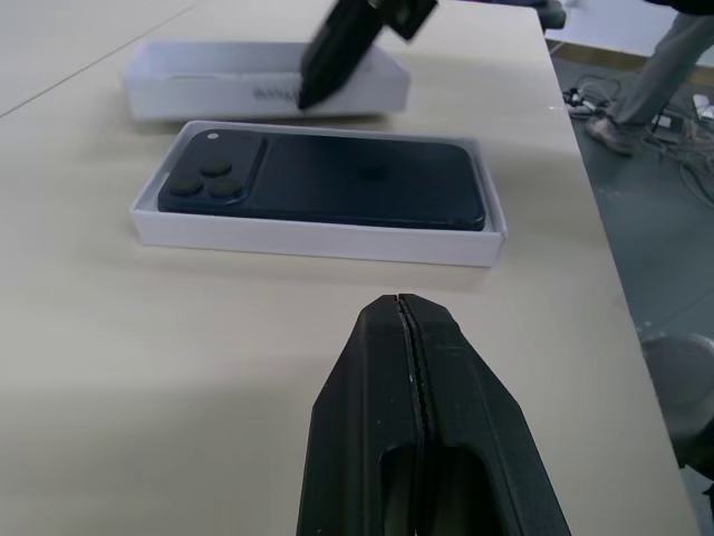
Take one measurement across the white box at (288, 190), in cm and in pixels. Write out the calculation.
True size ≈ 15.4 cm
Opposite edges: (149, 181), (499, 204)
Size in pixels = sqrt((499 - 149)^2 + (204 - 181)^2) = 351 px
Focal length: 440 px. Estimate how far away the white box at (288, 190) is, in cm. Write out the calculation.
Distance = focal length * true size / size in pixels = 440 * 15.4 / 351 = 19.3 cm
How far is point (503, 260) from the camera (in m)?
0.20
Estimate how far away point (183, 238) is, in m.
0.19
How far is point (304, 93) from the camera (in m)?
0.24
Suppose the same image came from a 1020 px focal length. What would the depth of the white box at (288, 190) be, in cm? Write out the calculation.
Distance = focal length * true size / size in pixels = 1020 * 15.4 / 351 = 44.8 cm
